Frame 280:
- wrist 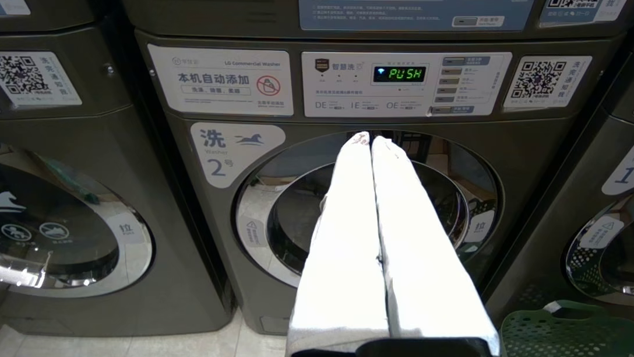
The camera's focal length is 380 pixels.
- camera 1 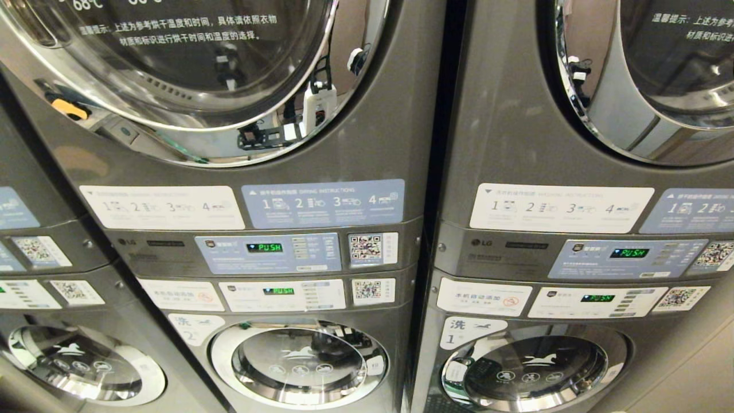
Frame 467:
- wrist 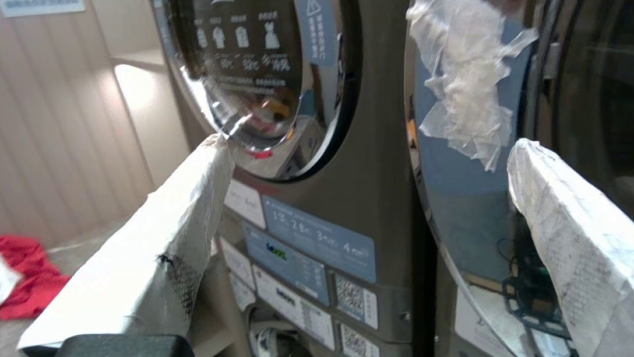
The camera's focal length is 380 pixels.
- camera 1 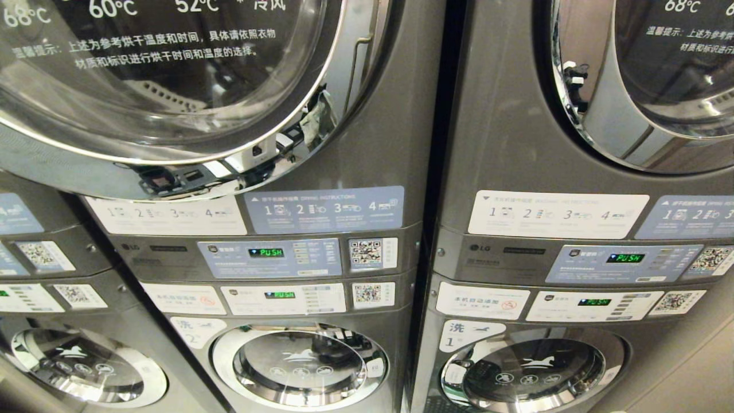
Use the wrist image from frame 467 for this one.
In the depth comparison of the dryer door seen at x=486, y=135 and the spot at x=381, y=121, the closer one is the dryer door seen at x=486, y=135.
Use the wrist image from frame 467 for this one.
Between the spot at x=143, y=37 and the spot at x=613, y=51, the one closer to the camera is the spot at x=613, y=51.
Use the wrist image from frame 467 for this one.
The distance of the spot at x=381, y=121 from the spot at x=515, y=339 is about 12.2 in.
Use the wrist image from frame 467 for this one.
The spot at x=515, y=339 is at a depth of 17.5 in.
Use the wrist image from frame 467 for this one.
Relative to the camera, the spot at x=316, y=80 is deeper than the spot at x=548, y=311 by 4.9 in.
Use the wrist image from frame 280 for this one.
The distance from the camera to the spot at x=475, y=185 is 27.9 in.
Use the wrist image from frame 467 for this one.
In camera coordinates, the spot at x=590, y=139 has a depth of 11.8 in.
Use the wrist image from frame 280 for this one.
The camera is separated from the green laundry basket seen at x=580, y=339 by 40.0 in.
